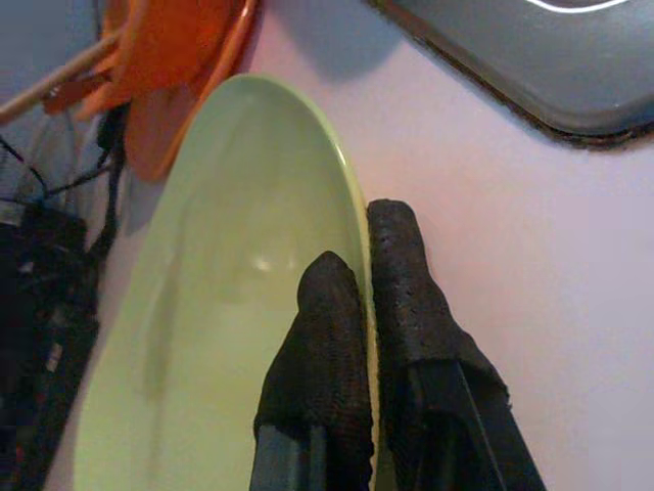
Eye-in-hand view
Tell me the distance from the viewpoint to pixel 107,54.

about 9.0 in

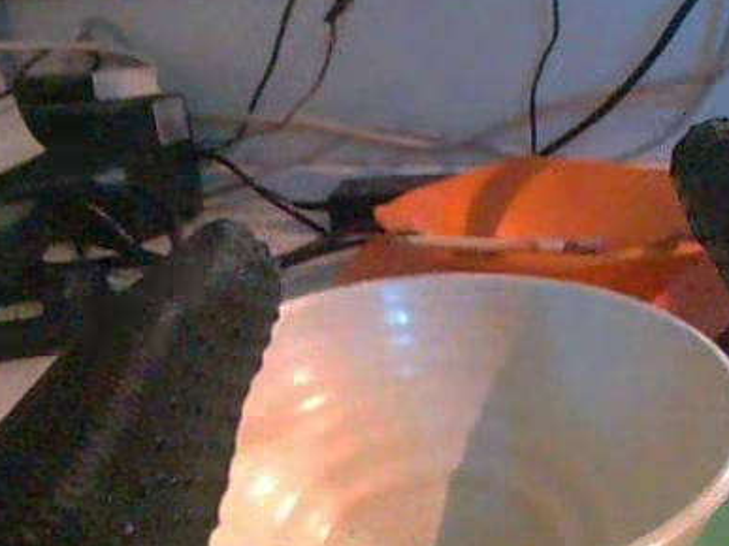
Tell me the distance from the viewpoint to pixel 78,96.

about 24.5 in

